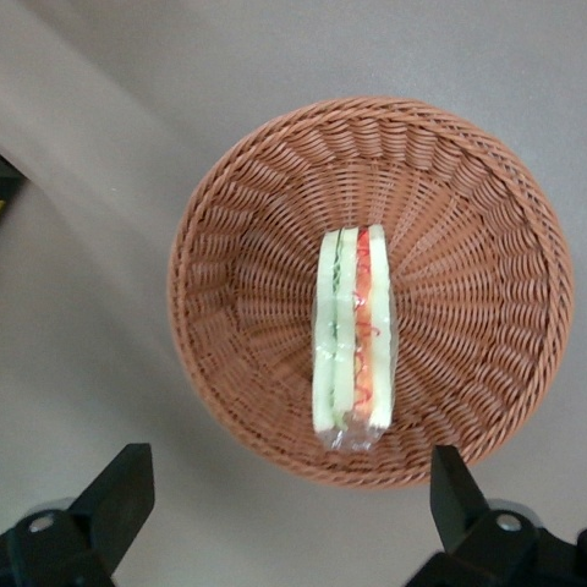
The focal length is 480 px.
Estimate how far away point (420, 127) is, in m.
0.315
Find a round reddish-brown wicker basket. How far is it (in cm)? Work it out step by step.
Pixel: (481, 269)
Endpoints: (184, 361), (556, 222)
Size in pixels = sqrt((556 - 184)**2 + (361 - 222)**2) = 397 px
Actual size ~ 28.7 cm
Distance from the camera = focal length * actual size / size in pixels = 480 * 28.7 / 397 = 34.7 cm
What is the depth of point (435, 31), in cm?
34.4
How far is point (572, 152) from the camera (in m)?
0.351
